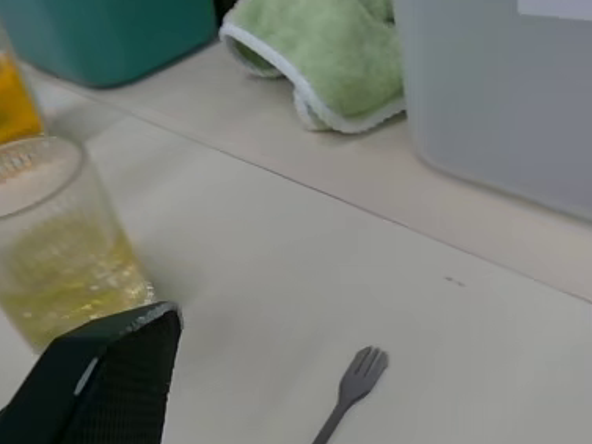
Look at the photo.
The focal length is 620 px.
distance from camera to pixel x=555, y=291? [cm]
29.1 centimeters
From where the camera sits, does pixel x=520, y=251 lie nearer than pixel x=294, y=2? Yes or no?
yes
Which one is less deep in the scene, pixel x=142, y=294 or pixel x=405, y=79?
pixel x=142, y=294
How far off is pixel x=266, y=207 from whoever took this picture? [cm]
38.1 centimeters
